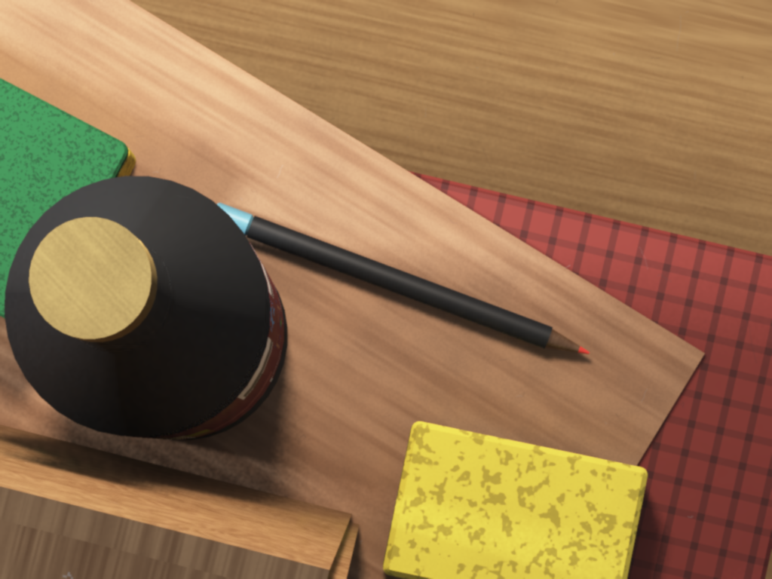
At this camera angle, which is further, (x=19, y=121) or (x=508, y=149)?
(x=508, y=149)

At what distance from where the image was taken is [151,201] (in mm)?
714

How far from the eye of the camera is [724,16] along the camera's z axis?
5.749 ft

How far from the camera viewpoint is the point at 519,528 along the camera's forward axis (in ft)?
2.914

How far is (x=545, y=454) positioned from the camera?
890 mm

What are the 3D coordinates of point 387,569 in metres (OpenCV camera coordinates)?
(0.001, 0.099, 0.888)

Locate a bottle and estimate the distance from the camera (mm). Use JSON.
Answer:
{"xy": [145, 312], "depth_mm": 627}

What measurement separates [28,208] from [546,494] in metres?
0.208

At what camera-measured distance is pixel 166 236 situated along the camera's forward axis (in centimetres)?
69.4

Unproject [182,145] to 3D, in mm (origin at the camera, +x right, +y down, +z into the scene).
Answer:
(-75, -53, 923)

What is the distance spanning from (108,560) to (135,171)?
1.520 feet

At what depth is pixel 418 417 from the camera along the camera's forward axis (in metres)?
0.917

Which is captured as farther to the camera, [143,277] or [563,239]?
[563,239]

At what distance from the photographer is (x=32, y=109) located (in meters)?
0.889

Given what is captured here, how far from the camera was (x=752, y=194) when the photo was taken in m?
1.744

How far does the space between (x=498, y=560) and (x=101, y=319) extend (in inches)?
11.98

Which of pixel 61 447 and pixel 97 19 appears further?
pixel 97 19

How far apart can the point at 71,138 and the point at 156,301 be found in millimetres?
255
